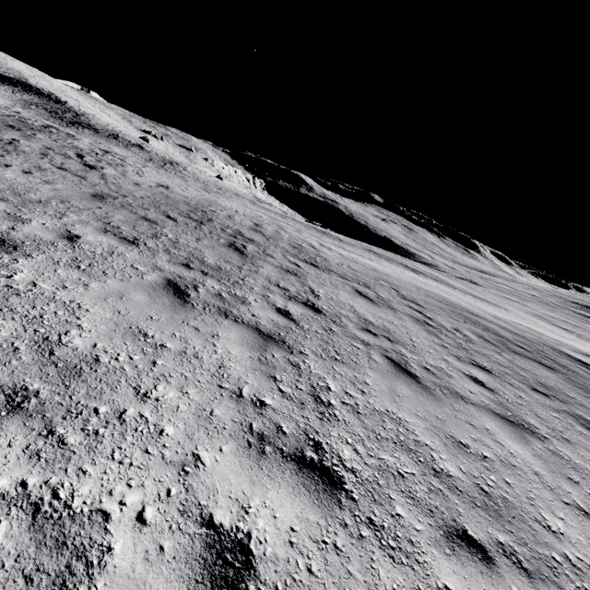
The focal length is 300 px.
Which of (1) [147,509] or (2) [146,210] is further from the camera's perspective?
(2) [146,210]

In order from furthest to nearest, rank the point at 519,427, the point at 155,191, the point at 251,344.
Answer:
the point at 155,191 → the point at 519,427 → the point at 251,344

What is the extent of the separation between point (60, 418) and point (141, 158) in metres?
66.0

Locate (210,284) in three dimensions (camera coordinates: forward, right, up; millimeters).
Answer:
(5641, -1613, 203)

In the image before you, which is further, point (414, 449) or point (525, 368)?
point (525, 368)

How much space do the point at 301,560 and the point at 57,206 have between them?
7.93 metres

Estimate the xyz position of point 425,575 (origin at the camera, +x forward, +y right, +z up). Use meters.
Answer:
(2.05, 0.91, -1.95)

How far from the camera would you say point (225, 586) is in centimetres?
160

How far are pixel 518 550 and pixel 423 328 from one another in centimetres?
585

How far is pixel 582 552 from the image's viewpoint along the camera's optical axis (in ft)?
9.12

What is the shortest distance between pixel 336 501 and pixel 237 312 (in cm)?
319

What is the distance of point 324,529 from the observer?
2096mm

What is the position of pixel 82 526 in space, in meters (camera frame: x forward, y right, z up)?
(1.61, -1.16, -1.27)

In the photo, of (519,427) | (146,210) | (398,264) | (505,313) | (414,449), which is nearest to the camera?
(414,449)

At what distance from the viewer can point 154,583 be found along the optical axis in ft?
4.94

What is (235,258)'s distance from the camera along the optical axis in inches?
306

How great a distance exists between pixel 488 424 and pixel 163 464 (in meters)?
4.54

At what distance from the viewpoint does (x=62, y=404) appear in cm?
226

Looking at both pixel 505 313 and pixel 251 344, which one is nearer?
pixel 251 344

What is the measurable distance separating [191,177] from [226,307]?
6138 centimetres

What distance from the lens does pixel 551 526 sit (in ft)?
9.67

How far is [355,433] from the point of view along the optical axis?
3180 millimetres

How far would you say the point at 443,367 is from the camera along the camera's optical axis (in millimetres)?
5965
